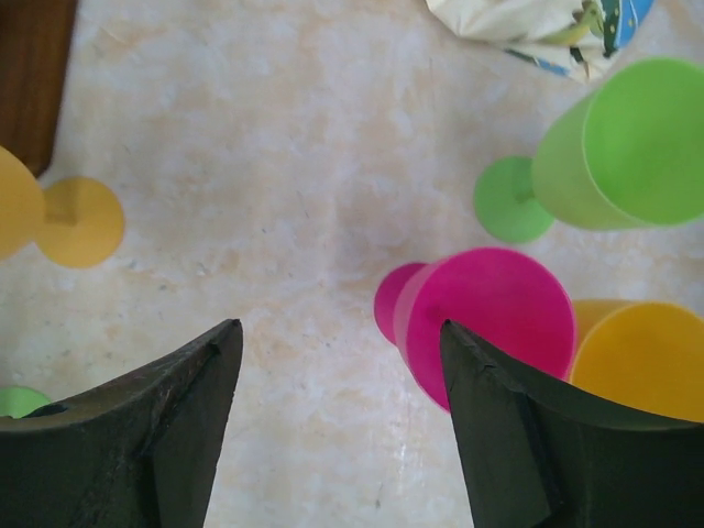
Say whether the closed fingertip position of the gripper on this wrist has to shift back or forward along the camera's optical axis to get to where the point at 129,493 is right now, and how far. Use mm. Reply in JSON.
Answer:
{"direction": "back", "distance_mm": 79}

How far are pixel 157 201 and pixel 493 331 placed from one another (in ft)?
0.945

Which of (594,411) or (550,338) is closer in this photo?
(594,411)

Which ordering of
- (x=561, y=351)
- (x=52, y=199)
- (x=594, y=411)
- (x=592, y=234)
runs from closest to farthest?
(x=594, y=411) → (x=561, y=351) → (x=52, y=199) → (x=592, y=234)

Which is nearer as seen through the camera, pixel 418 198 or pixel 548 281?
pixel 548 281

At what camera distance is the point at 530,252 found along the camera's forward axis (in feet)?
1.221

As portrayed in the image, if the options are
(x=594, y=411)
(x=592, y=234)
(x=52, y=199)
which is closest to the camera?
(x=594, y=411)

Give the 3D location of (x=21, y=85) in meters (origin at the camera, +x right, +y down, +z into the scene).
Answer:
(-0.261, -0.144, 0.337)

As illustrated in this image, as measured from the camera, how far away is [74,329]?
35.1 centimetres

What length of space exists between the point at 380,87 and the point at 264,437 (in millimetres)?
311

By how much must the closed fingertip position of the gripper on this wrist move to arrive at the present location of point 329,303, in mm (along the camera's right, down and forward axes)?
(-15, 10, 214)

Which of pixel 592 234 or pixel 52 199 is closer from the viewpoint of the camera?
pixel 52 199

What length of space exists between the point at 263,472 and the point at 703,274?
42.2 centimetres

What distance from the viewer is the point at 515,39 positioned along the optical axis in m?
0.341

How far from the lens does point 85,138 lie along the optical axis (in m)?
0.354

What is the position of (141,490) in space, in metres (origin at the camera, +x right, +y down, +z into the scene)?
(-0.037, 0.039, 0.074)

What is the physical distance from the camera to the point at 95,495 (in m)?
0.062

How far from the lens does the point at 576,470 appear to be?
6.1 centimetres

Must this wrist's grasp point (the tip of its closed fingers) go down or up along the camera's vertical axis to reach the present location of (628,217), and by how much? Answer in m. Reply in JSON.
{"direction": "up", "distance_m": 0.044}

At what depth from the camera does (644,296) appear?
37.7 centimetres

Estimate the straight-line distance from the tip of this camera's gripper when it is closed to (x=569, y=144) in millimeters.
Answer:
159

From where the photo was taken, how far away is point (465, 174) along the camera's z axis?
0.370 meters

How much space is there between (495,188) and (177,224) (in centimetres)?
27.1

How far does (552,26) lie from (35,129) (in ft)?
1.377

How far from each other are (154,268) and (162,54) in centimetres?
18.0

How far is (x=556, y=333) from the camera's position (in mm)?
194

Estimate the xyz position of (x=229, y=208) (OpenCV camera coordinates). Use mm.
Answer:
(-102, -49, 359)
